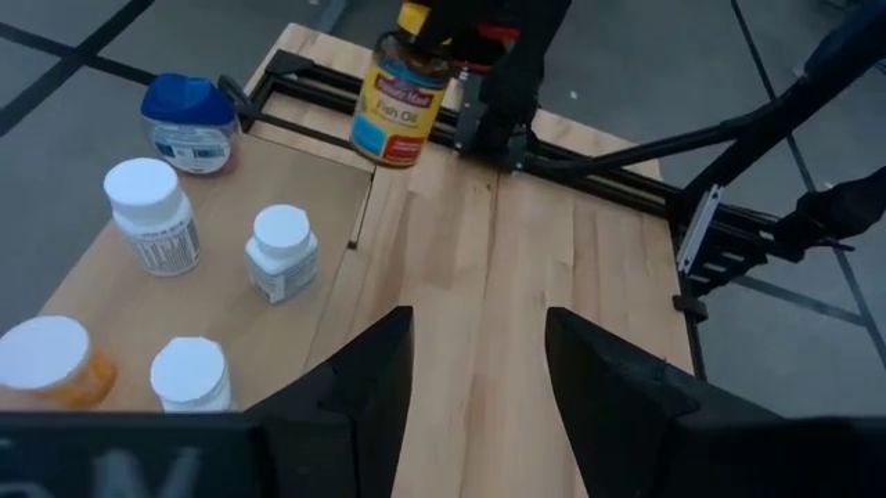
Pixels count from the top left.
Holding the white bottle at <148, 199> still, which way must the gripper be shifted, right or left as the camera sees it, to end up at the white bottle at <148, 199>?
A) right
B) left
B
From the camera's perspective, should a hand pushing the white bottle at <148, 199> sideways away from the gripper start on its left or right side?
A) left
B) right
B
